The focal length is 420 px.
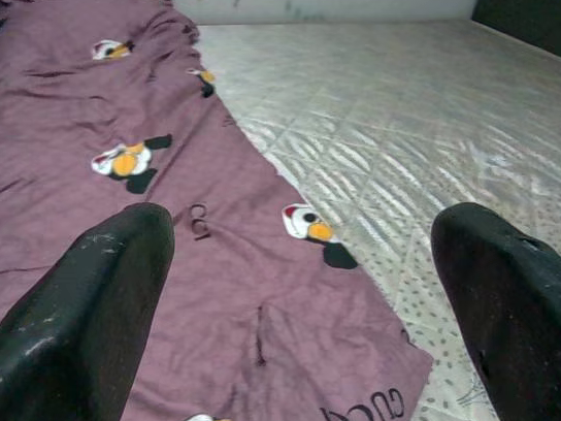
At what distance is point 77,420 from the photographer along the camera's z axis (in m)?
0.062

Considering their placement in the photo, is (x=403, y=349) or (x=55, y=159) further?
(x=55, y=159)

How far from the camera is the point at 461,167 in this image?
77.6 cm

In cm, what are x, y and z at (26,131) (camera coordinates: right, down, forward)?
(-41.2, -12.8, 67.3)

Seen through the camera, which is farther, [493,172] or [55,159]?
[493,172]

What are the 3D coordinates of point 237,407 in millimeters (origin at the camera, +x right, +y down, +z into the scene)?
(-37, 168, 363)

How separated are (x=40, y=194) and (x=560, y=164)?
92.5cm

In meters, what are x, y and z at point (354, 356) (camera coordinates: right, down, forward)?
(0.069, 0.137, 0.397)

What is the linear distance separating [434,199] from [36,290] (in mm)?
689

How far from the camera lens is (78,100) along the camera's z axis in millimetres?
752

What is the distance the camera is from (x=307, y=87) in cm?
97.6

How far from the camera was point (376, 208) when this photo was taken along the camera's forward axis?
655mm

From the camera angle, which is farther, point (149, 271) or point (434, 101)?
point (434, 101)

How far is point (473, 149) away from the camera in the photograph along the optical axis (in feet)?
2.754

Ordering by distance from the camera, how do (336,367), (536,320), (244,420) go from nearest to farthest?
(536,320)
(244,420)
(336,367)

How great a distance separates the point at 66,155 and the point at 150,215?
631 millimetres

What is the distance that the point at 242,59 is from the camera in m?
1.069

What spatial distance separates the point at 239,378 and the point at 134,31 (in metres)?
0.872

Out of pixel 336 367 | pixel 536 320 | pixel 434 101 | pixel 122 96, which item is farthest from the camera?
pixel 434 101

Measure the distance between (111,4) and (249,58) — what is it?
0.352m

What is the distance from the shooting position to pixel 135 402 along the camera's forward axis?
37.2 centimetres

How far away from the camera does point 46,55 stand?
838 millimetres

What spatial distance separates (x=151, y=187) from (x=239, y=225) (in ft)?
0.491
